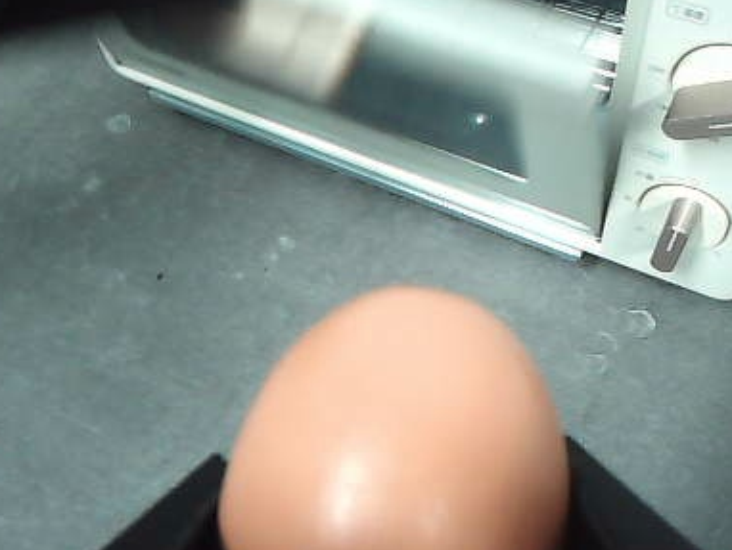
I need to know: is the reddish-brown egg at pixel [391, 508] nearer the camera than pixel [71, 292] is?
yep
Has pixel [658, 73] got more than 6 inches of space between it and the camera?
yep
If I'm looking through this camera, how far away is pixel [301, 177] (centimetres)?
Maybe 48.4 centimetres.
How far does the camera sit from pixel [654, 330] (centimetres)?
It's 41.1 centimetres away.
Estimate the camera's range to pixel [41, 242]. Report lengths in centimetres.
Somewhere near 48.0 centimetres.
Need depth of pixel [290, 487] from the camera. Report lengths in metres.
About 0.090 metres.
